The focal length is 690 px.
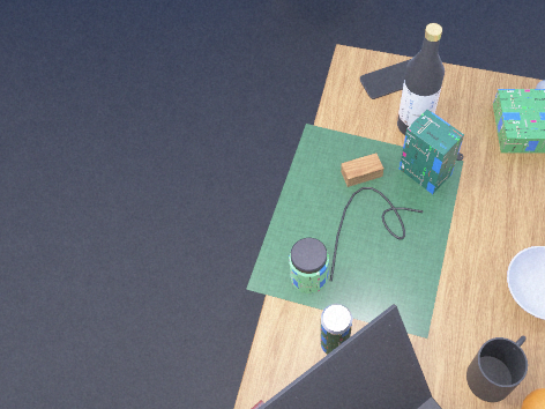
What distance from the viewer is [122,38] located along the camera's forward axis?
282.0cm

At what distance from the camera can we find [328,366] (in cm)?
106.3

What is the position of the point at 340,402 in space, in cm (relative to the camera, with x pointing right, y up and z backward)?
(10.7, -31.0, -109.8)

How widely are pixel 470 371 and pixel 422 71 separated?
1.829 feet

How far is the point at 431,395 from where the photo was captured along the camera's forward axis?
47.13 inches

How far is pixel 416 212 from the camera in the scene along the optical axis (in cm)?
138.1

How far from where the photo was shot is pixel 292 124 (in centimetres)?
257.2

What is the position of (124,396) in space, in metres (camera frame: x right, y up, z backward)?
(-0.437, -0.568, -2.128)

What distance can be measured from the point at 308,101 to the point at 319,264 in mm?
1482

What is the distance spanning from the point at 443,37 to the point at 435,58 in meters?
1.57

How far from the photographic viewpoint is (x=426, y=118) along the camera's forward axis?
1.31m

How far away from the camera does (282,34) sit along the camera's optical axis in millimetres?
2792

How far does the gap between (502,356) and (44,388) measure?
1.47 m

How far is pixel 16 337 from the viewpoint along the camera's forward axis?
223.7cm

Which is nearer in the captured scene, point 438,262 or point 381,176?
point 438,262

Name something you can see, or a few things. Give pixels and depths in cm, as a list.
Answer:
- box [531,121]: 140.5 cm
- mug [498,367]: 122.1 cm
